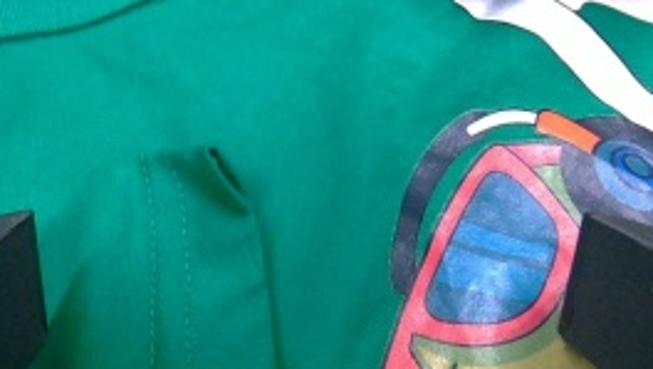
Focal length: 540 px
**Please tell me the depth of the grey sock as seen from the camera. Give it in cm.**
not in view

**Point to a folded sleeve hem, then give the depth in cm.**
[194, 219], 9.1 cm

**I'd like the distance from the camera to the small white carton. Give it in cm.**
not in the image

**Tell me the distance between the camera and the printed sunglasses. Give it in cm.**
9.4

